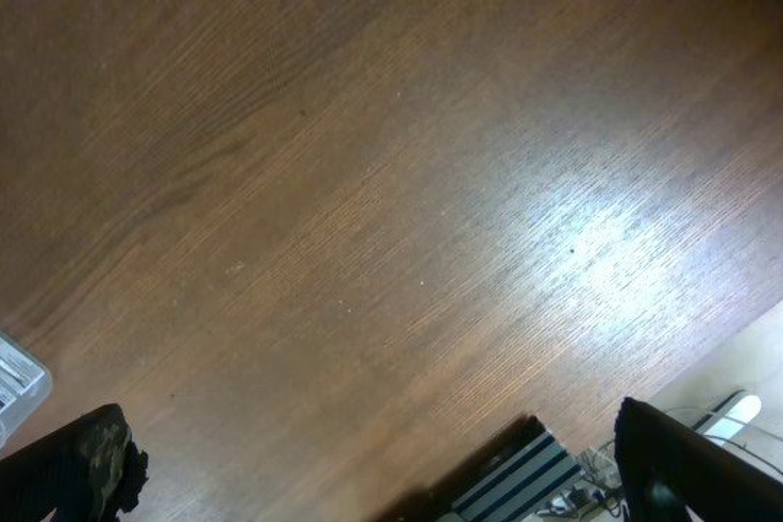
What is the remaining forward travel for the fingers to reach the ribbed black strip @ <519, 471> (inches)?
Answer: 8.3
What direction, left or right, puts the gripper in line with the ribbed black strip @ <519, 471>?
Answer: right
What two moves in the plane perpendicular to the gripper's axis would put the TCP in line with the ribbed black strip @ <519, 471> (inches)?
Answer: 5.3 to the right and 9.9 down
